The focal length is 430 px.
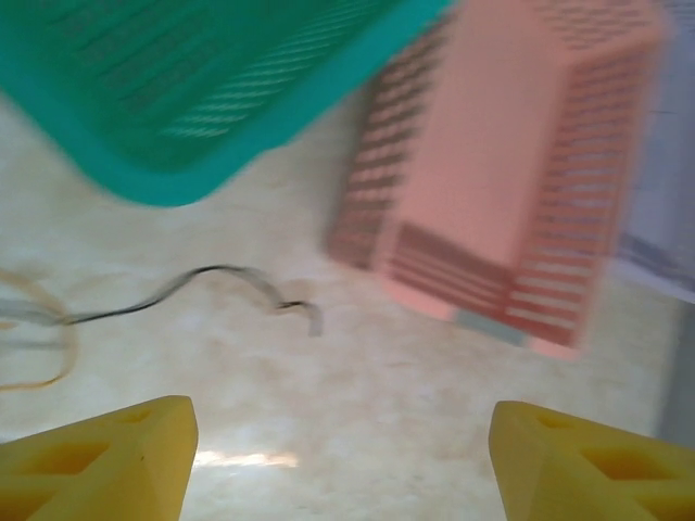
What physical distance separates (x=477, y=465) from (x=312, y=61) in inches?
15.17

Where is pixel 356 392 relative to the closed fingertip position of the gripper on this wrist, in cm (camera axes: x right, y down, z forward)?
(1.2, 6.5, 23.7)

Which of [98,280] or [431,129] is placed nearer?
[98,280]

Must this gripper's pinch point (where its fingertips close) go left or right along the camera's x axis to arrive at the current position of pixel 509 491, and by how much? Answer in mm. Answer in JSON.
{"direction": "right", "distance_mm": 34}

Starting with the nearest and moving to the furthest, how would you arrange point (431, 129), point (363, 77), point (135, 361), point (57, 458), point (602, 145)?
1. point (57, 458)
2. point (363, 77)
3. point (135, 361)
4. point (431, 129)
5. point (602, 145)

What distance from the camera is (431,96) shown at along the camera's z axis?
24.1cm

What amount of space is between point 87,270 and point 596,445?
246 millimetres

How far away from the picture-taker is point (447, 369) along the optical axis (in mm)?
377

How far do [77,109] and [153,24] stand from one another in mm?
127

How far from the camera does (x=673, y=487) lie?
0.06 m

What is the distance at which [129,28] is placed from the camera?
229 millimetres

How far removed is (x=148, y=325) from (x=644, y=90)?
41.8cm

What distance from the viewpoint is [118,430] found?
7.5 centimetres

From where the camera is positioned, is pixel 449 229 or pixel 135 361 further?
pixel 449 229

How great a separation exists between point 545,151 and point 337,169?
0.23 m

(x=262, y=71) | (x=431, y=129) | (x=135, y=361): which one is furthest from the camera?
(x=431, y=129)

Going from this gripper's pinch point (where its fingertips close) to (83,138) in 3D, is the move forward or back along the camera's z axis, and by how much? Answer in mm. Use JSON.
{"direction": "forward", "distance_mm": 44}

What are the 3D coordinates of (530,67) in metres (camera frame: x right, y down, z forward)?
(0.175, -0.181, 0.390)

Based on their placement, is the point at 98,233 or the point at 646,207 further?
the point at 646,207

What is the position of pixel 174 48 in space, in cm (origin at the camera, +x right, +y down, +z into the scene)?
(-9.5, -12.3, 24.1)

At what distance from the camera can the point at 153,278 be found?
0.25m

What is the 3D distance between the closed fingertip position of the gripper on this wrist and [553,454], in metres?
0.04

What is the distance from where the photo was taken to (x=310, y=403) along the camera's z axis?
0.31m

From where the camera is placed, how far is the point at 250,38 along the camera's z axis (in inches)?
10.22

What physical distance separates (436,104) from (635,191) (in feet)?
1.06

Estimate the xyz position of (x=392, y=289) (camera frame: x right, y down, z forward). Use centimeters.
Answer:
(2.9, 1.4, 23.4)

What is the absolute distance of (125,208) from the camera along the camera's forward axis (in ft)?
0.79
